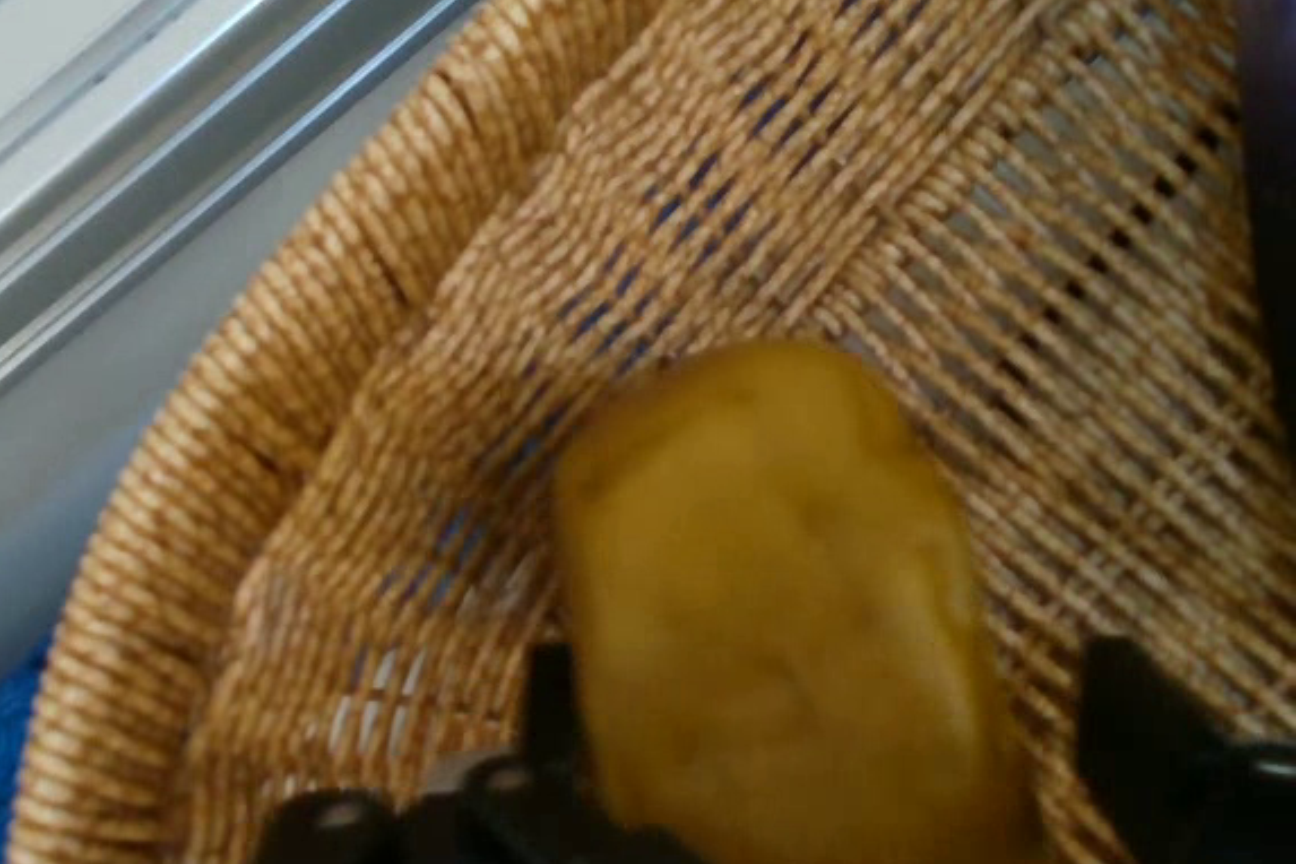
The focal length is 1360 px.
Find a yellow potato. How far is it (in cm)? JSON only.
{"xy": [788, 620], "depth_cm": 16.3}
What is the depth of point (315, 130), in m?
0.306
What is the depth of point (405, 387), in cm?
18.6
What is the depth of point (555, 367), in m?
0.202
